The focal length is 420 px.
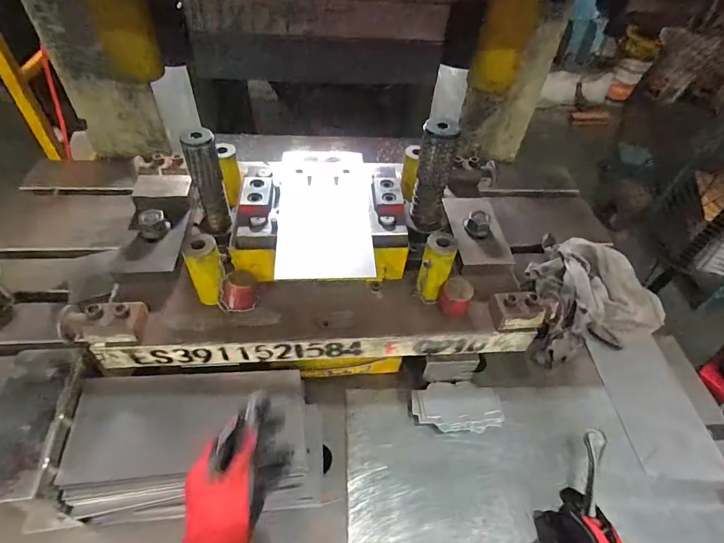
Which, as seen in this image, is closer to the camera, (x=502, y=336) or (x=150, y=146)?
(x=502, y=336)

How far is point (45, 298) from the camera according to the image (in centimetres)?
75.2

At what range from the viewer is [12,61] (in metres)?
0.954

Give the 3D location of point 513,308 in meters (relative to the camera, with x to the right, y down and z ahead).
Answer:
(0.200, 0.048, 0.547)

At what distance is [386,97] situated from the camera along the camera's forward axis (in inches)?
72.97

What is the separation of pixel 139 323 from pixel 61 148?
34.53 inches

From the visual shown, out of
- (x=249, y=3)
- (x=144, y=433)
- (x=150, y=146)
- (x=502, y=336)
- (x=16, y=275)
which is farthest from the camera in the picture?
(x=150, y=146)

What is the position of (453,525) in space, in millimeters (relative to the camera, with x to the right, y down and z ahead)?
(117, 321, 527)

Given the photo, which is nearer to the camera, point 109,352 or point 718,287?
point 109,352

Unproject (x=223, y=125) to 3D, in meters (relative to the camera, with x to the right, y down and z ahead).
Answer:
(-0.662, -0.702, 2.014)

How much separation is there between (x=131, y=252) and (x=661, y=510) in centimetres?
80.0

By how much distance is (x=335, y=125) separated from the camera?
2048 millimetres

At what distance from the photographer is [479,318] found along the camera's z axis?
588mm

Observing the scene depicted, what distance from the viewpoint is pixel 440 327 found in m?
0.585

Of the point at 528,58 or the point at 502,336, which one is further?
the point at 528,58

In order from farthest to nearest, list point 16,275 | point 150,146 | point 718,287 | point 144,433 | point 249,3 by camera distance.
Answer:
point 718,287 > point 150,146 > point 16,275 > point 144,433 > point 249,3

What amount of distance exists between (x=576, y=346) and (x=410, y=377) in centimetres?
29.8

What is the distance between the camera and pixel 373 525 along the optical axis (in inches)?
20.55

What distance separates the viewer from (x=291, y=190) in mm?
597

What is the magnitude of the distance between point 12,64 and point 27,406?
2.870ft

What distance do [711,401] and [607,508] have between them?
27.6 centimetres

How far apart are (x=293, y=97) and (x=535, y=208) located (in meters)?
1.493

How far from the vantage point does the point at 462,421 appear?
0.592 m
